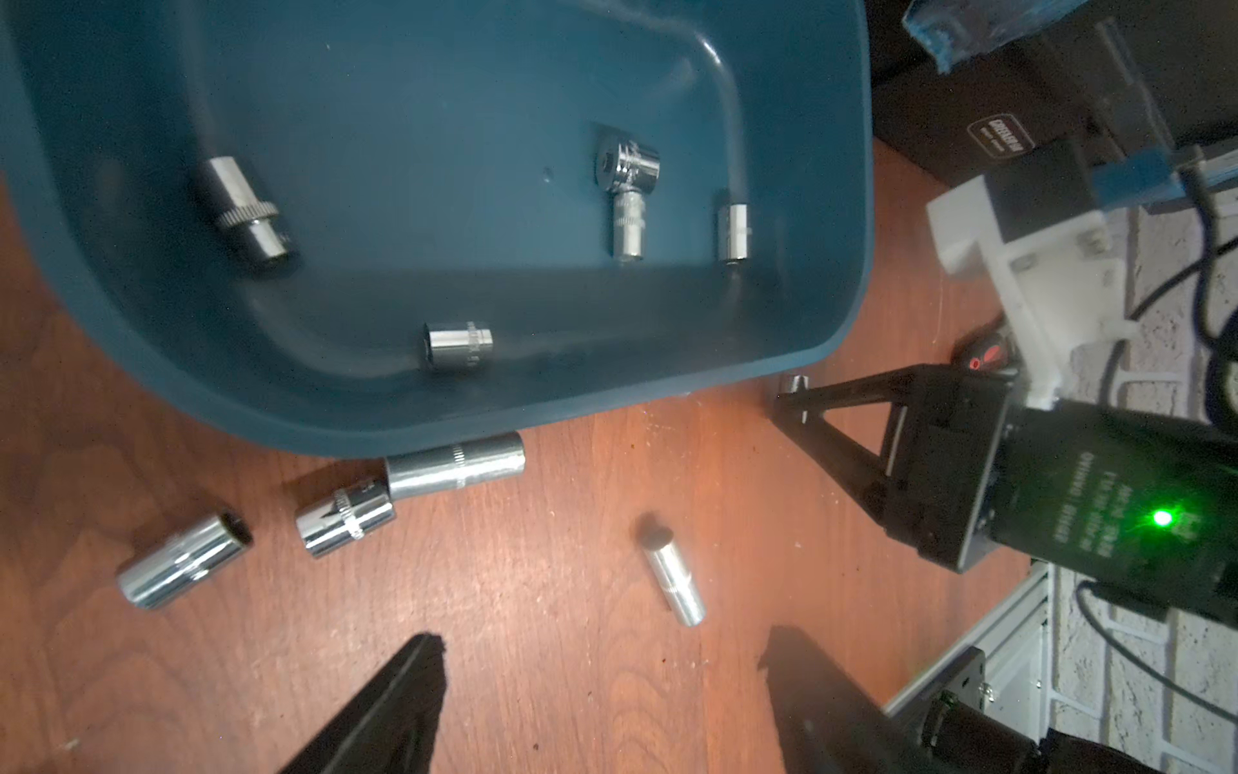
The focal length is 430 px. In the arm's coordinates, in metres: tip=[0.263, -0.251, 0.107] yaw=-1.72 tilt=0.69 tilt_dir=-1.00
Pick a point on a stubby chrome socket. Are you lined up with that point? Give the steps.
Stubby chrome socket: pixel (345, 519)
Going straight down, the gripper lands at: (487, 515)
Error right in the image ≈ -0.049 m
Error up in the image ≈ 0.011 m
Image right, in the arm's axes = (cos(yaw), sin(yaw)) = (cos(-1.72), sin(-1.72)) = (-0.149, -0.989)
Image up, in the arm's axes = (-sin(yaw), cos(yaw)) = (0.989, -0.149)
Move = error right × image right + error up × image up = -0.049 × (-0.149, -0.989) + 0.011 × (0.989, -0.149) = (0.018, 0.047) m
New position = tip + move = (0.263, -0.251) + (0.018, 0.047) = (0.281, -0.204) m
Length of the move = √(0.018² + 0.047²) = 0.050 m
Lined up (within 0.02 m)? 0.050 ≥ 0.02, so no
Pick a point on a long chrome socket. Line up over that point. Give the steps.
Long chrome socket: pixel (456, 466)
Going straight down, the gripper lands at: (487, 515)
Error right in the image ≈ -0.016 m
Error up in the image ≈ 0.023 m
Image right, in the arm's axes = (cos(yaw), sin(yaw)) = (cos(-1.72), sin(-1.72)) = (-0.149, -0.989)
Image up, in the arm's axes = (-sin(yaw), cos(yaw)) = (0.989, -0.149)
Move = error right × image right + error up × image up = -0.016 × (-0.149, -0.989) + 0.023 × (0.989, -0.149) = (0.025, 0.012) m
New position = tip + move = (0.263, -0.251) + (0.025, 0.012) = (0.288, -0.239) m
Length of the move = √(0.025² + 0.012²) = 0.028 m
Lined up before the move (within 0.02 m)? 0.028 ≥ 0.02, so no
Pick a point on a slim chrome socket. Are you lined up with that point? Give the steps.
Slim chrome socket: pixel (673, 569)
Going straight down, the gripper lands at: (487, 515)
Error right in the image ≈ 0.086 m
Error up in the image ≈ -0.036 m
Image right, in the arm's axes = (cos(yaw), sin(yaw)) = (cos(-1.72), sin(-1.72)) = (-0.149, -0.989)
Image up, in the arm's axes = (-sin(yaw), cos(yaw)) = (0.989, -0.149)
Move = error right × image right + error up × image up = 0.086 × (-0.149, -0.989) + (-0.036) × (0.989, -0.149) = (-0.048, -0.080) m
New position = tip + move = (0.263, -0.251) + (-0.048, -0.080) = (0.215, -0.331) m
Length of the move = √((-0.048)² + (-0.080)²) = 0.093 m
Lined up (within 0.02 m)? 0.093 ≥ 0.02, so no
